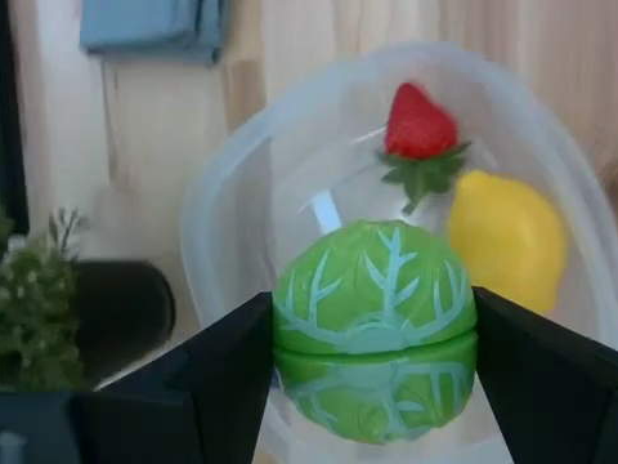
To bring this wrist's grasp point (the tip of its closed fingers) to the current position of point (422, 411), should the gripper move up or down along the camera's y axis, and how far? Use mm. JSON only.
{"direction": "down", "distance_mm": 17}

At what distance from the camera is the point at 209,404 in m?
0.063

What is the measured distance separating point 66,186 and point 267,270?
0.602ft

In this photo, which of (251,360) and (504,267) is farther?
(504,267)

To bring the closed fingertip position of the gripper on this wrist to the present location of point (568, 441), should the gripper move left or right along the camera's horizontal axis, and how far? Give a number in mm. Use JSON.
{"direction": "right", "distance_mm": 26}

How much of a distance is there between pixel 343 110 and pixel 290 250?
0.082 metres

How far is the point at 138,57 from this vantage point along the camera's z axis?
27.7 cm

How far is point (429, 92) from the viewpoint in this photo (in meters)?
0.180

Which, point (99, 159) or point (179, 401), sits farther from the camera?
point (99, 159)

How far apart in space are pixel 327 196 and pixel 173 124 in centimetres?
11.8

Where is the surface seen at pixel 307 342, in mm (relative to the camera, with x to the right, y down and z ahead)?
(0, 23, 87)

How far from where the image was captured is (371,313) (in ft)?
0.272

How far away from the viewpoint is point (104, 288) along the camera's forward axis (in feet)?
0.760

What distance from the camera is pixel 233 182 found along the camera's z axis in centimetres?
25.4

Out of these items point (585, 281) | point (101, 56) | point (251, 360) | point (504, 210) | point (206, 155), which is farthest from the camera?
point (101, 56)

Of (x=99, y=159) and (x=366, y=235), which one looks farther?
(x=99, y=159)

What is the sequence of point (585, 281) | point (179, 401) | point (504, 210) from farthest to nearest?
point (585, 281) → point (504, 210) → point (179, 401)

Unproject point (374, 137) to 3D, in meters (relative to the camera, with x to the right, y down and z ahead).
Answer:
(0.033, -0.048, 0.211)

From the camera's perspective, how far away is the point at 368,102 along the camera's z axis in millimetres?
212

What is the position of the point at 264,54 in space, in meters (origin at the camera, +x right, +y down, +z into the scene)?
(-0.025, -0.100, 0.238)

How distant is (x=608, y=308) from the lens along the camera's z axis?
0.562ft

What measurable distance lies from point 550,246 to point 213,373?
12.6 centimetres

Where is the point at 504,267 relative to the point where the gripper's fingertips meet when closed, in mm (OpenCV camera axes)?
(55, -7, 40)

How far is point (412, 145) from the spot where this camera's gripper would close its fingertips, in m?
0.086

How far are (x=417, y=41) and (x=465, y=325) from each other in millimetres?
160

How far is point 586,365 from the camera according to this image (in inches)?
2.44

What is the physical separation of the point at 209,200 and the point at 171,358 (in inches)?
7.91
